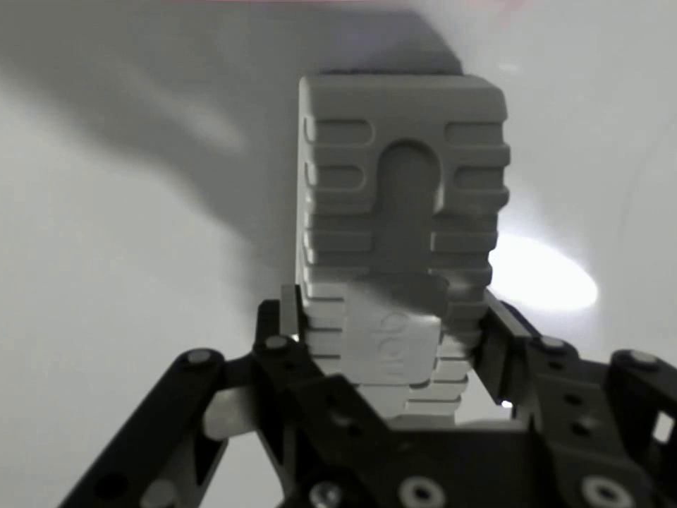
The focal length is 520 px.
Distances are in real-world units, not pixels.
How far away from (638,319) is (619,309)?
1.1 cm

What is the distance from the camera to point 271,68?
0.161 meters

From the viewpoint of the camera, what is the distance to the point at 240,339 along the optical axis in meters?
0.218

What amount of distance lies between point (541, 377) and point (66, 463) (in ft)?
0.811

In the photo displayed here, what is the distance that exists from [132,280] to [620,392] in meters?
0.165

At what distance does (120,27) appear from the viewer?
5.97 inches

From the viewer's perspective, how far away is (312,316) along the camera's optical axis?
0.490 ft

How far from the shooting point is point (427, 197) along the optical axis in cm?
14.3

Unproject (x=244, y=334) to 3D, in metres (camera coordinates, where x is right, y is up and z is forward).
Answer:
(-0.040, -0.034, 0.217)

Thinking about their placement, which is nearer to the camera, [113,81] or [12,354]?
[113,81]

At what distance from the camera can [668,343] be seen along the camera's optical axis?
231mm

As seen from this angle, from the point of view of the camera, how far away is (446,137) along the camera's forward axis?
138mm

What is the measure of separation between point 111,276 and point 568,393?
16.4cm

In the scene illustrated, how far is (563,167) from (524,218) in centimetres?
2.2

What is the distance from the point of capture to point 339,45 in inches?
6.25

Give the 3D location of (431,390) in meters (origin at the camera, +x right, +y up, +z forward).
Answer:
(0.028, -0.042, 0.163)

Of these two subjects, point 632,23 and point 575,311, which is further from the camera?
point 575,311

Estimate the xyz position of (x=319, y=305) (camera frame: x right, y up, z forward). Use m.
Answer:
(-0.006, -0.015, 0.148)

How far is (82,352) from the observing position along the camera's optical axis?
21.7 cm

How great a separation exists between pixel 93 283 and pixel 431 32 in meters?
0.153

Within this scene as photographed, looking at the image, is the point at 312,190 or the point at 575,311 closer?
the point at 312,190
